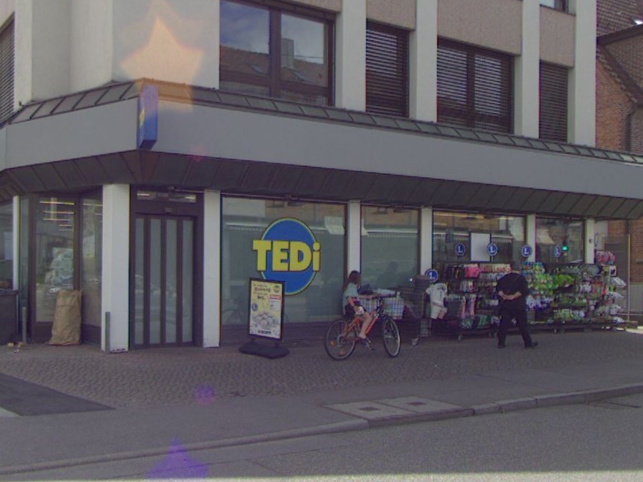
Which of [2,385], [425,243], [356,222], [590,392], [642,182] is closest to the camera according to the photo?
[2,385]

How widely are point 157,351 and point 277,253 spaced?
10.2 feet

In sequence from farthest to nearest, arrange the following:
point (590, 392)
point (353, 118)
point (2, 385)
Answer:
point (353, 118), point (590, 392), point (2, 385)

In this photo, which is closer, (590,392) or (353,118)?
(590,392)

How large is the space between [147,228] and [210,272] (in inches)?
51.2

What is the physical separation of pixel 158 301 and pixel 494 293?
21.0ft

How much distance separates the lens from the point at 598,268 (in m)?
18.8

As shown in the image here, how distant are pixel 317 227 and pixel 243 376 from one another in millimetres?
4467

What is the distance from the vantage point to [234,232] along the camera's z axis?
1228 centimetres

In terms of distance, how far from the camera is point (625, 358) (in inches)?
509

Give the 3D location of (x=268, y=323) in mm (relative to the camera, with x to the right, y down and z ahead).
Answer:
(-862, 1264, 11396)

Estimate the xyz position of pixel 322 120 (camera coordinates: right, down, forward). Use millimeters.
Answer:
(-27, -1919, 12151)

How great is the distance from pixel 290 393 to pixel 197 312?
334 centimetres

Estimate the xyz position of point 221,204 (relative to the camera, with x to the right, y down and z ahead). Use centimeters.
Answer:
(-172, -59, 1219)

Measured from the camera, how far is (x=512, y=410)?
887 centimetres

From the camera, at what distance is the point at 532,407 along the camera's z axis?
905 cm

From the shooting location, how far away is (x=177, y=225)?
38.3 ft

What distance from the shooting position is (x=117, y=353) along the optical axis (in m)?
10.4

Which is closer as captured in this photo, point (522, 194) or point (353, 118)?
point (353, 118)

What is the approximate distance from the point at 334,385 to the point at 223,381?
4.65ft

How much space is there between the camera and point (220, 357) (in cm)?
1055

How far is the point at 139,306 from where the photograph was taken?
36.7 feet

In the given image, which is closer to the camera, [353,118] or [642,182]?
[353,118]
